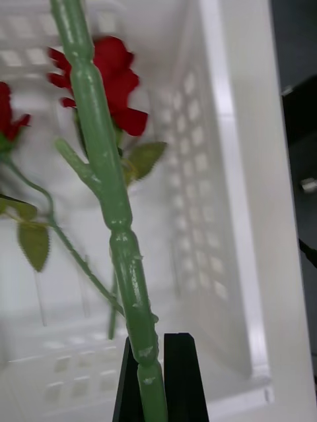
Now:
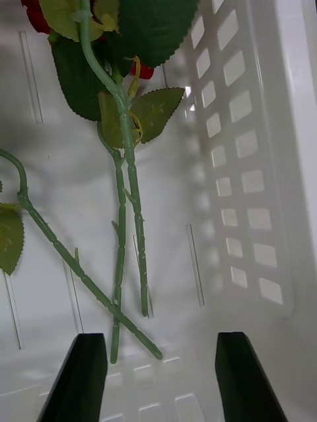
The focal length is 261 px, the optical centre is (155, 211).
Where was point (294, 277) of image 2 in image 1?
[230, 280]
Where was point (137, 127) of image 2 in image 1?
[132, 170]
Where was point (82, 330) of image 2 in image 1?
[88, 314]
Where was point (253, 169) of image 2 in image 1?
[209, 205]
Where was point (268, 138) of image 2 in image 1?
[215, 187]
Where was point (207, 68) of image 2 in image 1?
[183, 128]
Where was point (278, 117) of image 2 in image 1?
[219, 176]
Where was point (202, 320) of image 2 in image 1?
[178, 312]
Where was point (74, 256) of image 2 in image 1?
[84, 261]
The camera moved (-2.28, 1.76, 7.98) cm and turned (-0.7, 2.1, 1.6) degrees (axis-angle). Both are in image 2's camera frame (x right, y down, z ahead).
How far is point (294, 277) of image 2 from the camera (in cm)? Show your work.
In image 1: (230, 280)
Lens distortion: small
Corrected for the turn = (230, 280) rotated by (0.7, -2.1, -1.6) degrees = (221, 274)
Shift in x = 221 - 294 = -73 px
Pixels from centre = 221 - 155 = 66 px
Depth = (focal length * move right - pixels from centre * move ahead) / shift = (261 * (-2.28) - 66 * 7.98) / (-73) = (-595.08 - 526.68) / (-73) = -1121.76 / (-73) = 15.4 cm
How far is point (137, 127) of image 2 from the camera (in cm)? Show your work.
In image 1: (132, 170)
Lens distortion: small
Corrected for the turn = (132, 170) rotated by (0.7, -2.1, -1.6) degrees = (121, 167)
Shift in y = 167 - 127 = 40 px
Pixels from centre = 167 - 211 = -44 px
Depth = (focal length * move down - pixels from centre * move ahead) / shift = (261 * 1.76 - (-44) * 7.98) / 40 = (459.36 - (-351.12)) / 40 = 810.48 / 40 = 20.3 cm
